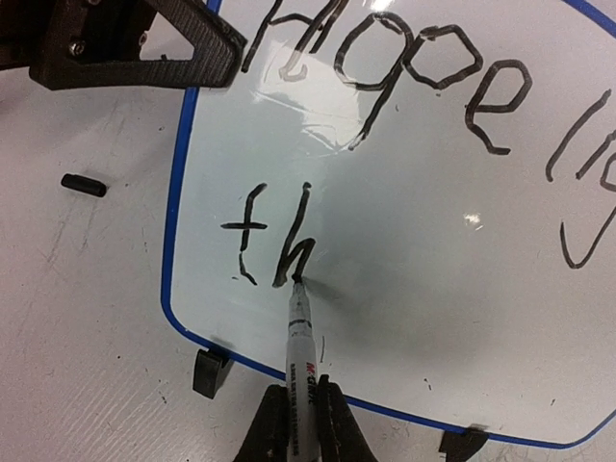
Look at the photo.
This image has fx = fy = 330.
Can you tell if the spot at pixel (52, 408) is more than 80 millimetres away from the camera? yes
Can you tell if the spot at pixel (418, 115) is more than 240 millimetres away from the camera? no
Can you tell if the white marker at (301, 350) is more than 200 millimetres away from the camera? no
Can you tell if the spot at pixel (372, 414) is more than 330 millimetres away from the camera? no
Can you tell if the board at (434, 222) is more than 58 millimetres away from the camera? yes
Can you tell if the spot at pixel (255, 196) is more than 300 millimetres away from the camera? no
